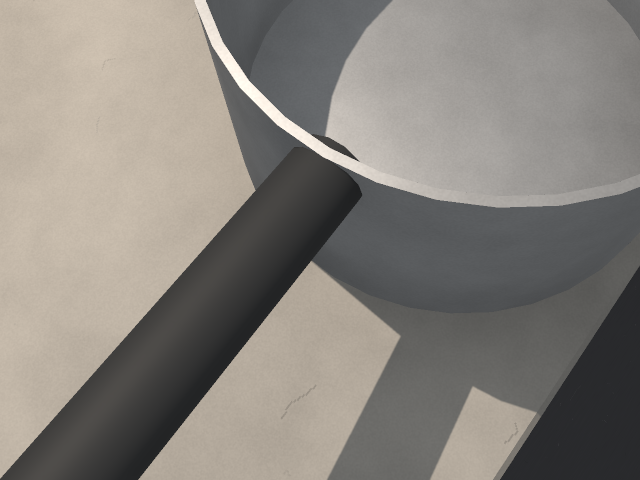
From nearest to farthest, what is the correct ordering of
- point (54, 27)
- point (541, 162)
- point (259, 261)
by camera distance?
1. point (259, 261)
2. point (541, 162)
3. point (54, 27)

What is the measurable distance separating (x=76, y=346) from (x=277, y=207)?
125 millimetres

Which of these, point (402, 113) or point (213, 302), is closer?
point (213, 302)

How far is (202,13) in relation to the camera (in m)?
0.215

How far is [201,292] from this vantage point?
17.7 cm

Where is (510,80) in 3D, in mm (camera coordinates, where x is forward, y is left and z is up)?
(311, -73, 61)

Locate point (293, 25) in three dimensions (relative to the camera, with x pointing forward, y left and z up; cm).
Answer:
(32.3, 1.1, 8.6)

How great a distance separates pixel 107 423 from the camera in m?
0.161

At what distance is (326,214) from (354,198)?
0.012 meters

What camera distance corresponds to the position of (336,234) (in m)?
0.244

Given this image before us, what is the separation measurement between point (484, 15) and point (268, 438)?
18.5 centimetres

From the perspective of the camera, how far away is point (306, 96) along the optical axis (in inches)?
12.23

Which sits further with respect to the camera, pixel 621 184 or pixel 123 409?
pixel 621 184

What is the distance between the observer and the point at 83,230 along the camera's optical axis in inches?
11.68

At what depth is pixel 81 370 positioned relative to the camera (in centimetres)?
27.7

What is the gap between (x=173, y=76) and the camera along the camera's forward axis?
321 millimetres

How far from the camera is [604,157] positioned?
29.7cm

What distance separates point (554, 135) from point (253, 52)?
0.119 metres

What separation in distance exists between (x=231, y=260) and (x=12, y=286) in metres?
0.141

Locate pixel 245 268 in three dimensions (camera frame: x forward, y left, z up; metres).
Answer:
(0.181, 0.017, -0.006)

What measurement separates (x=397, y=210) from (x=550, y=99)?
0.130 m

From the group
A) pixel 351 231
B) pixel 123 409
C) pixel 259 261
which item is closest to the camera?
pixel 123 409

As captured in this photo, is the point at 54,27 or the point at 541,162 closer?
the point at 541,162
